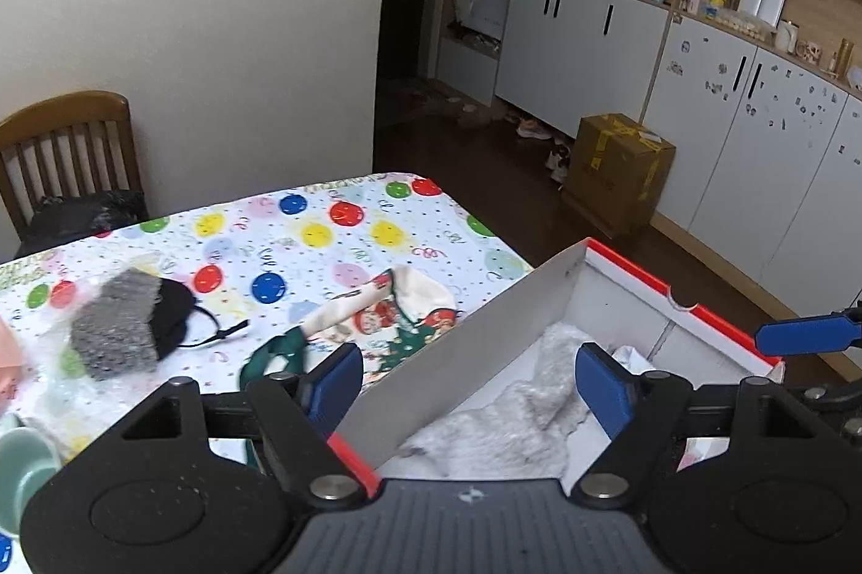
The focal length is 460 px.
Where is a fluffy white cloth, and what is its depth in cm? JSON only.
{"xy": [512, 422], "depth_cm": 30.9}
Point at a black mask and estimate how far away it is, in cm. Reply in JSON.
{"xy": [174, 318], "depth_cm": 35.7}
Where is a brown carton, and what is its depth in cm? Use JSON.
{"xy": [616, 177], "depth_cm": 174.9}
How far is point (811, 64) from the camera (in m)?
1.30
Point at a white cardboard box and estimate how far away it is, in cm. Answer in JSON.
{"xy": [475, 342], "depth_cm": 31.7}
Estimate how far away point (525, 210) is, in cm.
195.8
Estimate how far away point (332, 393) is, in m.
0.11
